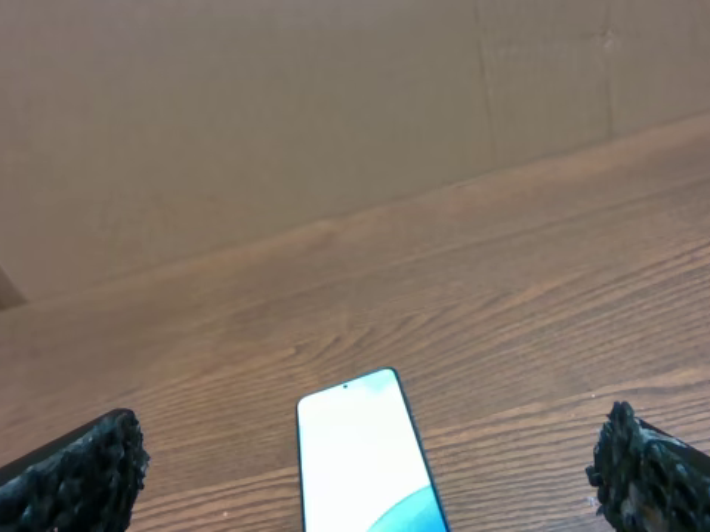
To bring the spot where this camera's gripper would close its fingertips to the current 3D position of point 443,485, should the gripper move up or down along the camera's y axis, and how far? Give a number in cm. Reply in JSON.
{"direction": "down", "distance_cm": 8.8}

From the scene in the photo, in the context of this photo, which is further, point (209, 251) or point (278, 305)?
point (209, 251)

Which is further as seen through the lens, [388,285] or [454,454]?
[388,285]

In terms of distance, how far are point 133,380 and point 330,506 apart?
263 millimetres

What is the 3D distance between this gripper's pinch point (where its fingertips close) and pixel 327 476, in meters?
0.208

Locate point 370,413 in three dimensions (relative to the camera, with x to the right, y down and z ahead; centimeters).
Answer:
(1.0, 9.5, 31.2)

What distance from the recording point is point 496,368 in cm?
32.4

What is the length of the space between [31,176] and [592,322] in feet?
2.112

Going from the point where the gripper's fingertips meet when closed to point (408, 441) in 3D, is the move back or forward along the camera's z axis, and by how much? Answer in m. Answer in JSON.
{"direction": "forward", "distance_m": 0.189}

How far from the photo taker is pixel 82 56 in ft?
1.782

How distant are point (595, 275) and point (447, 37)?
322mm

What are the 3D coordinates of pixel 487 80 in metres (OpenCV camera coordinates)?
(0.155, -0.217, 0.555)

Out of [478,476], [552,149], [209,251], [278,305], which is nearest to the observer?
[478,476]

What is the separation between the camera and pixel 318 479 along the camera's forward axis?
0.282 m

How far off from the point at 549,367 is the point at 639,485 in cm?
24.3

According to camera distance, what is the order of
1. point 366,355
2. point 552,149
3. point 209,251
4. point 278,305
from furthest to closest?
point 209,251 → point 552,149 → point 278,305 → point 366,355

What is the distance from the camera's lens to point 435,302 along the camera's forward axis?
1.340 ft

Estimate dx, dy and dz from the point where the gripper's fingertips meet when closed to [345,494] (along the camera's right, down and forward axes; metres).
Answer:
(-0.009, 0.093, 0.172)

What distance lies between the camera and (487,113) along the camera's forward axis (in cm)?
57.2

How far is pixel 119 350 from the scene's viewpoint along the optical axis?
1.637ft

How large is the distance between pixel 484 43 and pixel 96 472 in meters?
0.571

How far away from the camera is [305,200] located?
2.036 ft

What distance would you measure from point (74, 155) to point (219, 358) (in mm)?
345

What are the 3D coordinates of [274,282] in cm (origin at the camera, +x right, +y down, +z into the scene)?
(-8.6, 1.8, 52.3)

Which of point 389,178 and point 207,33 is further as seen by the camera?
point 389,178

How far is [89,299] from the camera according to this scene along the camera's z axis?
63.4 centimetres

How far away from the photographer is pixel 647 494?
8.0cm
